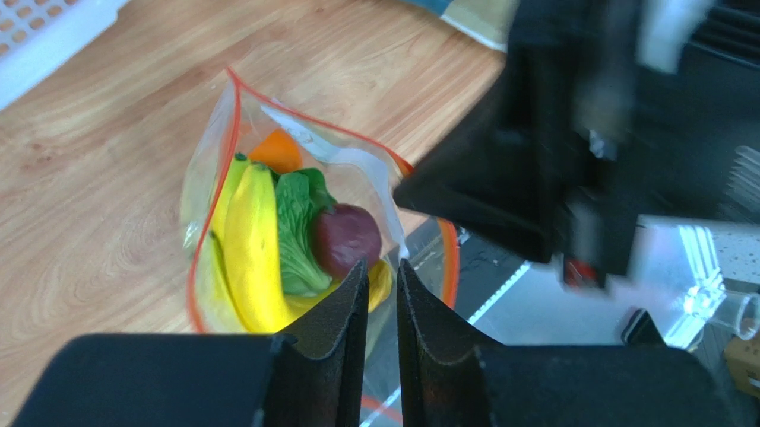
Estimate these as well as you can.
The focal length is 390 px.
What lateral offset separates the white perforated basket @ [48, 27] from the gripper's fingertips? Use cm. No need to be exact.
Left: 20 centimeters
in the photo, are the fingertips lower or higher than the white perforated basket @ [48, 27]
Lower
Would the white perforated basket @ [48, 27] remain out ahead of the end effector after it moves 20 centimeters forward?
Nope
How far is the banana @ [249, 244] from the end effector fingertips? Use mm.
109 millimeters
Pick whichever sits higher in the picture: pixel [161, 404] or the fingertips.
The fingertips
